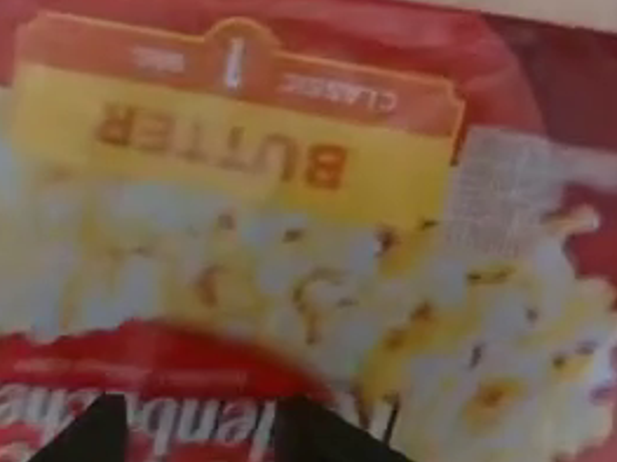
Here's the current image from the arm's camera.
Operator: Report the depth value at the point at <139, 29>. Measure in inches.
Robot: 4.1 inches
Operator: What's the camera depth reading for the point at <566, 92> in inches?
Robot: 4.2 inches
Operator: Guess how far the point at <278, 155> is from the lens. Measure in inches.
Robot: 4.2 inches
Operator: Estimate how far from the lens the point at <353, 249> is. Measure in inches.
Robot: 4.2 inches
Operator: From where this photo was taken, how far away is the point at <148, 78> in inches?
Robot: 4.1 inches
